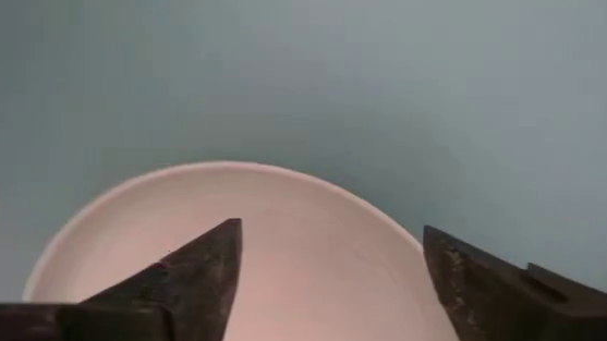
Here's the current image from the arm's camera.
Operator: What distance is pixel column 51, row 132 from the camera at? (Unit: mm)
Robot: Approximately 163 millimeters.
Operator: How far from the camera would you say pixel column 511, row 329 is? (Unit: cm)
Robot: Approximately 7 centimeters.
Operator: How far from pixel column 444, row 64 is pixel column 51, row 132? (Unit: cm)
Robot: Approximately 18 centimeters.
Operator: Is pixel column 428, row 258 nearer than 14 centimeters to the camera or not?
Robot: Yes.
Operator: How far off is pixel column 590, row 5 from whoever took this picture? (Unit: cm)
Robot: Approximately 13 centimeters.
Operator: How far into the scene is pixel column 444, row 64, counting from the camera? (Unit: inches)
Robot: Approximately 5 inches.
